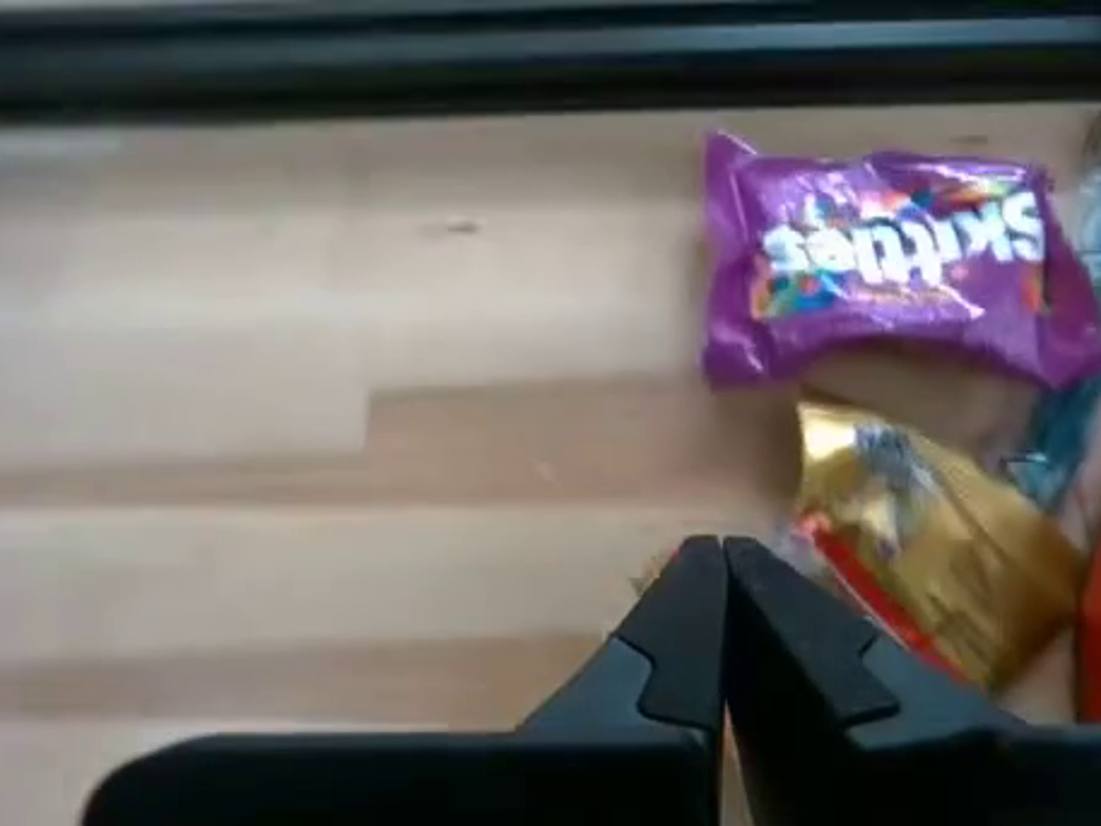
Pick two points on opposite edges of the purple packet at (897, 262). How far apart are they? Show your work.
Actual size ≈ 7.4 cm
Opposite edges: (716, 258), (1082, 267)
Size in pixels = sqrt((1082 - 716)^2 + (267 - 258)^2) = 366 px
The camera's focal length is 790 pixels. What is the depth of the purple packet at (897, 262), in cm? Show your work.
Distance = focal length * actual size / size in pixels = 790 * 7.4 / 366 = 16.0 cm
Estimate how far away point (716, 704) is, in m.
0.063
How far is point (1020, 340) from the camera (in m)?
0.154
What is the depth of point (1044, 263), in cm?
15.7
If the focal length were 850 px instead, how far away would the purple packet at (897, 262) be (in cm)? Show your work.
Distance = focal length * actual size / size in pixels = 850 * 7.4 / 366 = 17.2 cm
